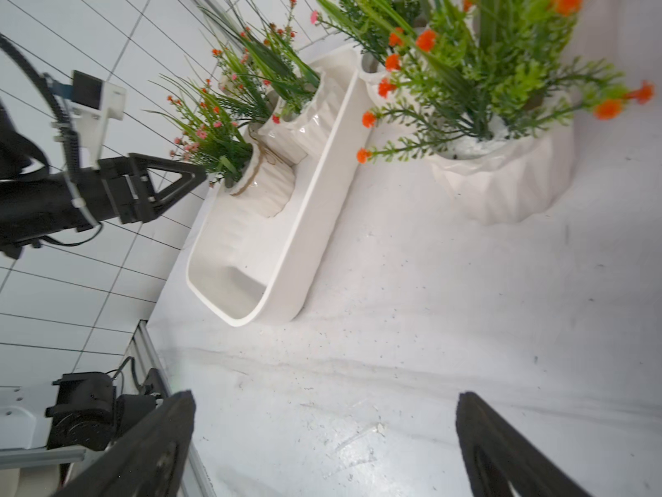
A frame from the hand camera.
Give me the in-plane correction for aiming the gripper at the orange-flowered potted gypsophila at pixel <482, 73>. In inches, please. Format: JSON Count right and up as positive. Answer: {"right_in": 3, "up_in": 4}
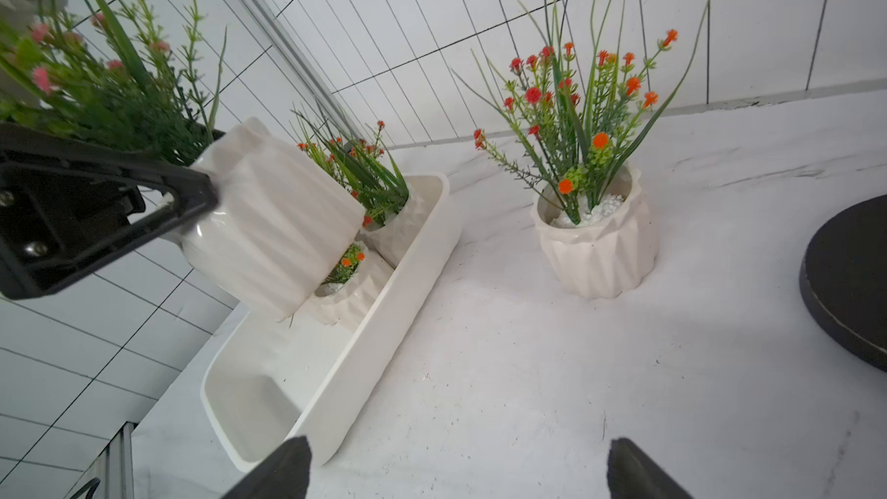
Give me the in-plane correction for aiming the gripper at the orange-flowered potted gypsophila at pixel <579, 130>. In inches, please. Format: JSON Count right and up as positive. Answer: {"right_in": 3, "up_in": 3}
